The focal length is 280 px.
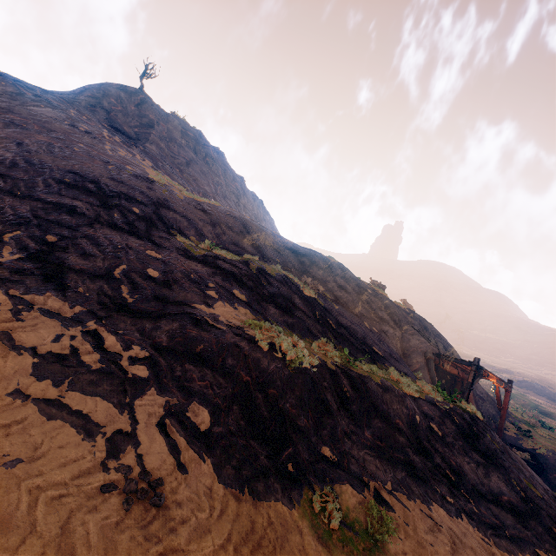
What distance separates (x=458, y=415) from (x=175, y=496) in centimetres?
860

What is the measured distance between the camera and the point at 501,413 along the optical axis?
16375 millimetres

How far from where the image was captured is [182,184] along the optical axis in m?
23.5

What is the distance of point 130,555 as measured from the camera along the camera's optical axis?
8.66 ft

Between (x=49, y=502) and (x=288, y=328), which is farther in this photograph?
(x=288, y=328)

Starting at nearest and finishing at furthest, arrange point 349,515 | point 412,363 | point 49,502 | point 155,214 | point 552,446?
point 49,502 < point 349,515 < point 155,214 < point 412,363 < point 552,446

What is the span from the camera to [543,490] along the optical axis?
26.2ft

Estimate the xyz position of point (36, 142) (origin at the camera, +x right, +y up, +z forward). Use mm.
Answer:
(-11809, 6660, 13617)

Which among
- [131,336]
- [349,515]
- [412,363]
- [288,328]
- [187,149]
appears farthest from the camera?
[187,149]

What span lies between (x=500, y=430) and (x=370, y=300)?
34.7 feet

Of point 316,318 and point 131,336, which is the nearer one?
point 131,336

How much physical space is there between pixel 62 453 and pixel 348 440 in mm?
5055

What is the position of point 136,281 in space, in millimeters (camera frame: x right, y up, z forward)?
(-3701, -103, 7289)

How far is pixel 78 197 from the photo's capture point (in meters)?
10.4

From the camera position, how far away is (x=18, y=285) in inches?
226

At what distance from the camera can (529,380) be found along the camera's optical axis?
56719mm

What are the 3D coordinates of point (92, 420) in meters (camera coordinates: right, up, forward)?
(-2.46, -1.89, 3.69)

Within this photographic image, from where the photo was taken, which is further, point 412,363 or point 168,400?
point 412,363

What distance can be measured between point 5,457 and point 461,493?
8.45 metres

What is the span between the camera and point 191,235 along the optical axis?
1213 cm

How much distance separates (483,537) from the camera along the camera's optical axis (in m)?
5.59

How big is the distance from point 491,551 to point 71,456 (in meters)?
7.48

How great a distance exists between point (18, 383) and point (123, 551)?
2559mm
